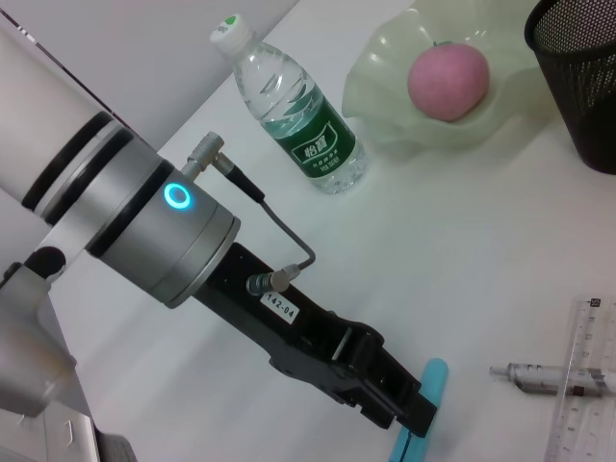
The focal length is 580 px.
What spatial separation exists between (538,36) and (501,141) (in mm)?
114

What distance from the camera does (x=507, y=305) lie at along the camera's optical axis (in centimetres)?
36.9

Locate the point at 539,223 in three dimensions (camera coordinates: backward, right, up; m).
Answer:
(-0.393, 0.151, 0.006)

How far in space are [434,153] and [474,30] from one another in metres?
0.14

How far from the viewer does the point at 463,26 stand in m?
0.56

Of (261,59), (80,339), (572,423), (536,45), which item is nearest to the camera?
(572,423)

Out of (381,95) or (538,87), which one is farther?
(381,95)

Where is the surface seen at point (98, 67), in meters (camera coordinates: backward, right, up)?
(-0.858, -0.315, 0.240)

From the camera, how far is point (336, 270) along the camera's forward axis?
484mm

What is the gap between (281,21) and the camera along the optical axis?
0.93 m

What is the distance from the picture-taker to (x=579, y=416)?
289 millimetres

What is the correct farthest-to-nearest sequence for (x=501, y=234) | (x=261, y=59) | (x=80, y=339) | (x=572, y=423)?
(x=80, y=339), (x=261, y=59), (x=501, y=234), (x=572, y=423)

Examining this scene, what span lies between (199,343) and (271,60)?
0.843 ft

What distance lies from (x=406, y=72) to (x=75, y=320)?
47.3cm

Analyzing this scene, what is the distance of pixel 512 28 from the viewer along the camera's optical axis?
53.3cm

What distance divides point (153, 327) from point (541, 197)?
389 millimetres

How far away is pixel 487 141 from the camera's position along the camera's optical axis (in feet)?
1.55

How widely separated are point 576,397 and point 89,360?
1.630 ft

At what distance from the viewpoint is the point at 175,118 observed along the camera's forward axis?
3.086 feet

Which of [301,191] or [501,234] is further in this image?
[301,191]

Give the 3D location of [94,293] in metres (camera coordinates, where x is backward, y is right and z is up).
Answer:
(-0.715, -0.268, -0.074)

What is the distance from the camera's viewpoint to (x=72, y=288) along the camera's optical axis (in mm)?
760

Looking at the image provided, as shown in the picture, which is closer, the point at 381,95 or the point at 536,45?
the point at 536,45
